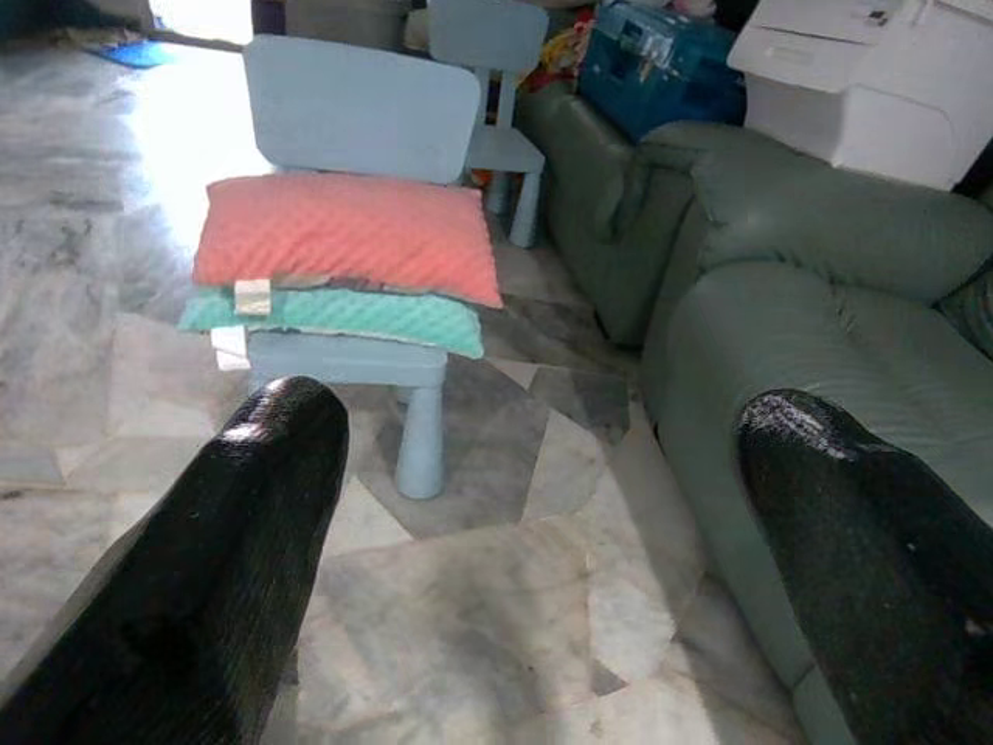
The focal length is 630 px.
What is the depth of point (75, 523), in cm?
95.8
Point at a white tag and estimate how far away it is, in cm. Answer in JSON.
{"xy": [253, 294], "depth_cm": 86.9}
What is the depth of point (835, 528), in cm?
7.7
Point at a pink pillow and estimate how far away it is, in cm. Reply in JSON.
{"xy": [415, 236], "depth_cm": 92.8}
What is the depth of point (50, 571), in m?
0.893
